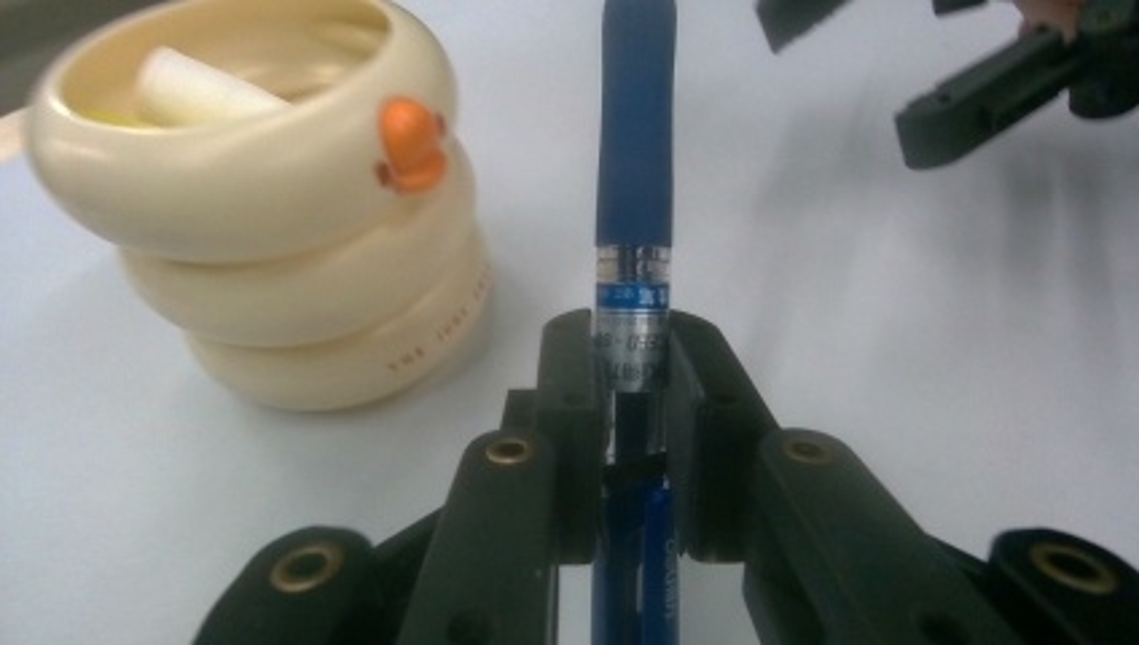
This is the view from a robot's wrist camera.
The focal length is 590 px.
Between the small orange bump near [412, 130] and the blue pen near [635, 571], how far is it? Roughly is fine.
106 millimeters
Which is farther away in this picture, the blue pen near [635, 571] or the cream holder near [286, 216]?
The cream holder
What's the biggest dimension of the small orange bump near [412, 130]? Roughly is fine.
21 millimeters
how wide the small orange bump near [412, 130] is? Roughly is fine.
13 millimeters
